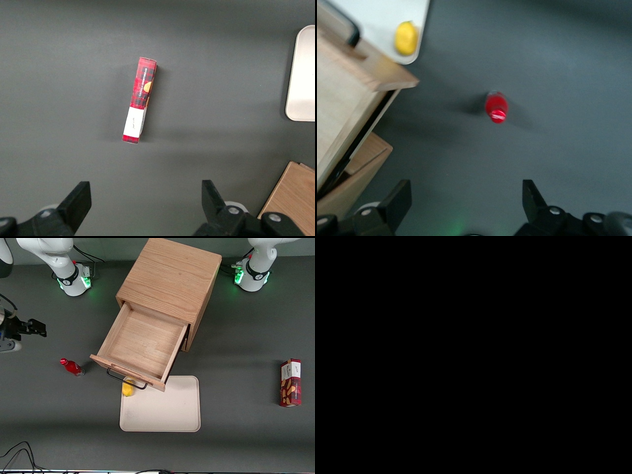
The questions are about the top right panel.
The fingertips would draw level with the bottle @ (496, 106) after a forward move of 9.3 inches.
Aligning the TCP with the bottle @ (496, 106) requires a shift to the right.
